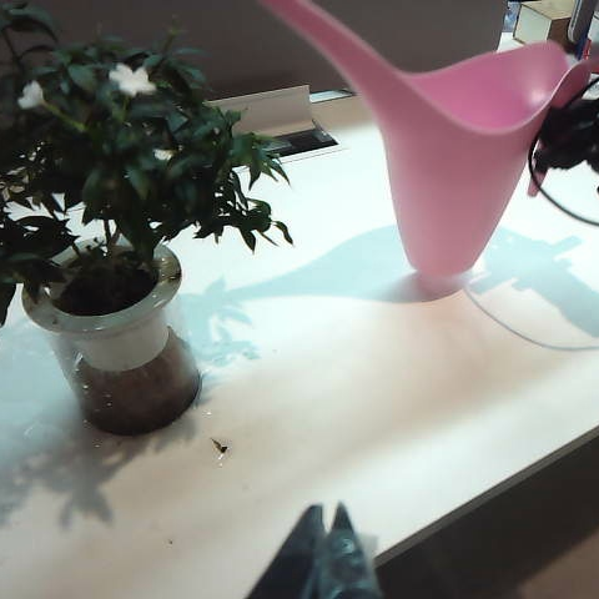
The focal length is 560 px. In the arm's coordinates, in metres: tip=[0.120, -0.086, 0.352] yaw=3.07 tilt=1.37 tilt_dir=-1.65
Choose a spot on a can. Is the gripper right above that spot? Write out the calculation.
Can: at (459, 162)
Where the gripper would land: below the picture
Offset right in the picture ≈ 0.076 m
Offset up in the picture ≈ 0.406 m
Picture right, in the arm's axes = (cos(yaw), sin(yaw)) = (cos(3.07), sin(3.07)) = (-0.997, 0.072)
Picture up, in the arm's axes = (-sin(yaw), cos(yaw)) = (-0.072, -0.997)
Move = offset right × picture right + offset up × picture up = 0.076 × (-0.997, 0.072) + 0.406 × (-0.072, -0.997) = (-0.105, -0.399) m
Goal = tip + move = (0.120, -0.086) + (-0.105, -0.399) = (0.015, -0.485) m
Distance to move = √((-0.105)² + (-0.399)²) = 0.413 m
Lined up (within 0.02 m)? 0.413 ≥ 0.02, so no
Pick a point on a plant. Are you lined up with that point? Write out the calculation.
Plant: at (110, 250)
Where the gripper would land: below the picture
Offset right in the picture ≈ -0.193 m
Offset up in the picture ≈ 0.301 m
Picture right, in the arm's axes = (cos(yaw), sin(yaw)) = (cos(3.07), sin(3.07)) = (-0.997, 0.072)
Picture up, in the arm's axes = (-sin(yaw), cos(yaw)) = (-0.072, -0.997)
Move = offset right × picture right + offset up × picture up = -0.193 × (-0.997, 0.072) + 0.301 × (-0.072, -0.997) = (0.171, -0.314) m
Goal = tip + move = (0.120, -0.086) + (0.171, -0.314) = (0.291, -0.400) m
Distance to move = √(0.171² + (-0.314)²) = 0.358 m
Lined up (within 0.02 m)? 0.358 ≥ 0.02, so no
